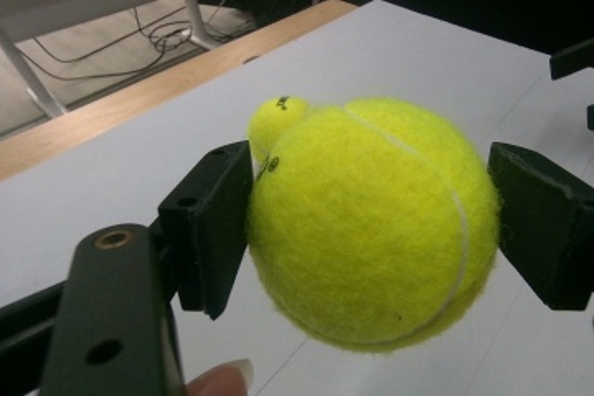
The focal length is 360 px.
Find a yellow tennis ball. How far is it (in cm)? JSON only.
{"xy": [373, 207], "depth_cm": 8.3}
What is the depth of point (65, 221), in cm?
28.2
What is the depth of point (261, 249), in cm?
9.7
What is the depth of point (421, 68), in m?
0.457
